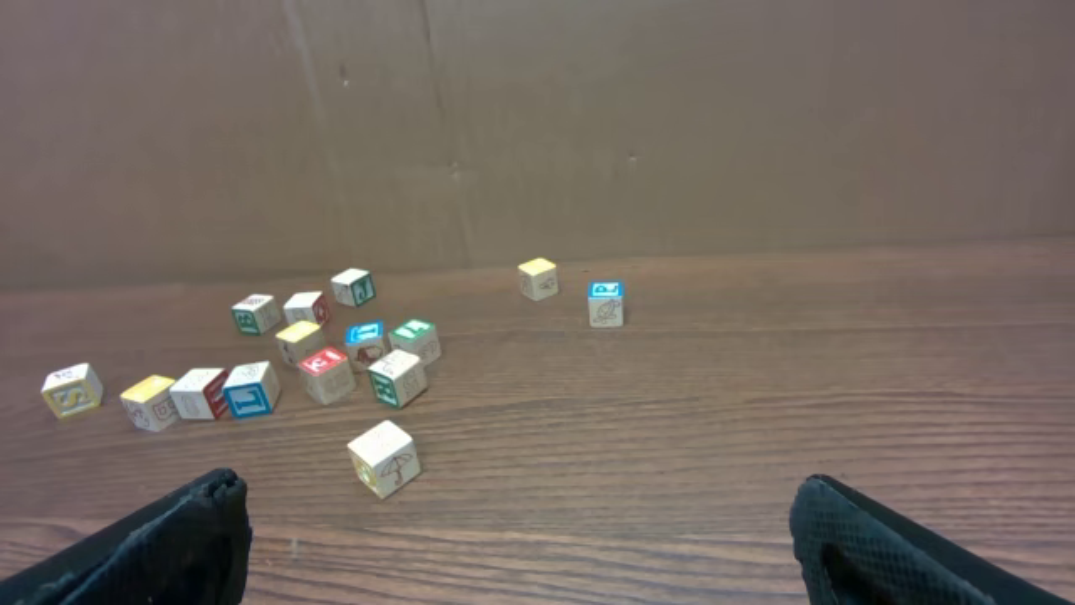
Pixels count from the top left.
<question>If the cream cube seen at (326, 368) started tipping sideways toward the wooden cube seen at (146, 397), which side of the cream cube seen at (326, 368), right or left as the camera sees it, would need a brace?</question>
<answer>left</answer>
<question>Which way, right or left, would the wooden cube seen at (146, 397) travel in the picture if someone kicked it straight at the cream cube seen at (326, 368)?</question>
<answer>right</answer>
